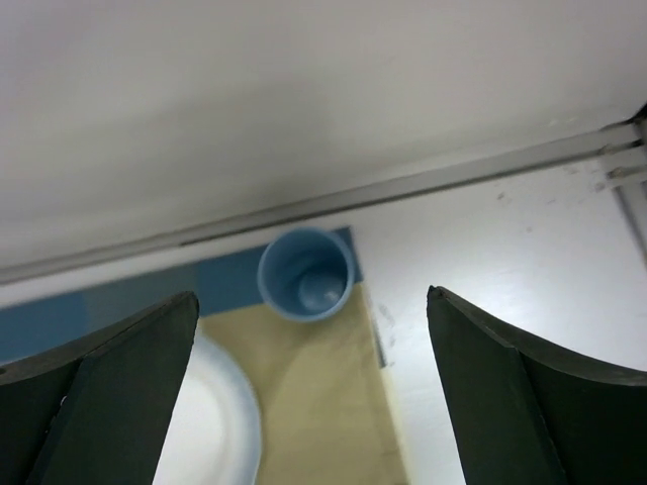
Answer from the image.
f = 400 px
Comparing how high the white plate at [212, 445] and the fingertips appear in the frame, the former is lower.
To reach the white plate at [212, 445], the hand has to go left.
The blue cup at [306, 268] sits 27.2 centimetres from the gripper's fingertips.
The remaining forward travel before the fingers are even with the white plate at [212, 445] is 1.8 centimetres.
